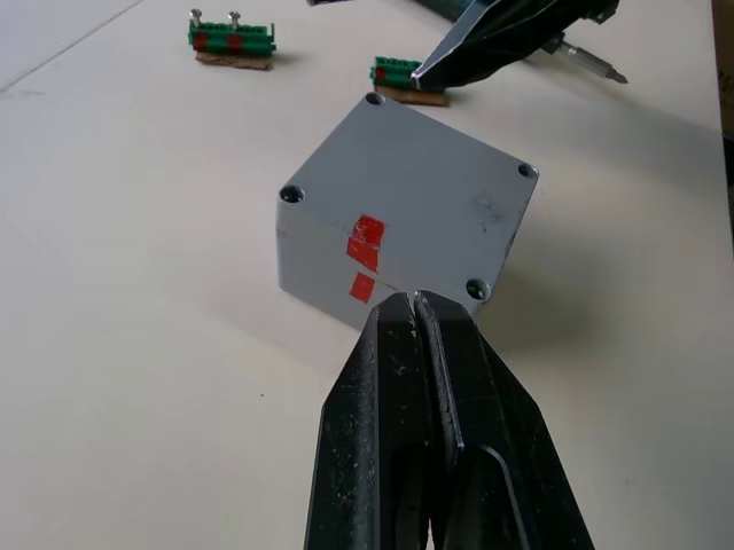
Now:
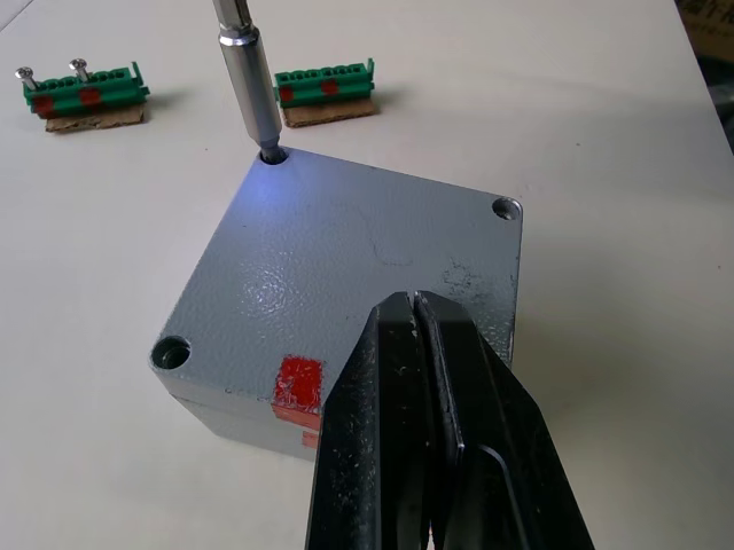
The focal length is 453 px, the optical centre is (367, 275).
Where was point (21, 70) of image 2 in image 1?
[193, 10]
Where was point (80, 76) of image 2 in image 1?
[232, 24]
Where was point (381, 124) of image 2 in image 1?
[447, 112]
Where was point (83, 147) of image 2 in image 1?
[219, 77]
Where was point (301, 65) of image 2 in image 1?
[394, 57]
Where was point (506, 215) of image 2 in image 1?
[526, 176]
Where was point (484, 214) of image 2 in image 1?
[510, 172]
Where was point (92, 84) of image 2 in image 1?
[238, 32]
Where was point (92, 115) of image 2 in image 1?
[231, 55]
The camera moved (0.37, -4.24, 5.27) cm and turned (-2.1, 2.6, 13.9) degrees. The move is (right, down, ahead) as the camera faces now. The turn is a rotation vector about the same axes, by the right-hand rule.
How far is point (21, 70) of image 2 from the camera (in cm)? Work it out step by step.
In image 1: (193, 10)
Lens distortion: small
Corrected for the turn = (193, 10) rotated by (2.1, -2.6, -13.9) degrees = (101, 36)
Shift in x = 101 − 21 = 80 px
Pixels from centre = 101 − 367 = -266 px
Depth = (focal length × move right − pixels from centre × move ahead) ÷ shift = (453 × 0.37 − (-266) × 5.27) ÷ 80 = (167.61 − (-1401.82)) ÷ 80 = 1569.43 ÷ 80 = 19.6 cm
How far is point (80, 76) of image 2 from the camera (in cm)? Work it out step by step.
In image 1: (232, 24)
Lens distortion: small
Corrected for the turn = (232, 24) rotated by (2.1, -2.6, -13.9) degrees = (146, 41)
Shift in x = 146 − 80 = 66 px
Pixels from centre = 146 − 367 = -221 px
Depth = (focal length × move right − pixels from centre × move ahead) ÷ shift = (453 × 0.37 − (-221) × 5.27) ÷ 66 = (167.61 − (-1164.67)) ÷ 66 = 1332.28 ÷ 66 = 20.2 cm
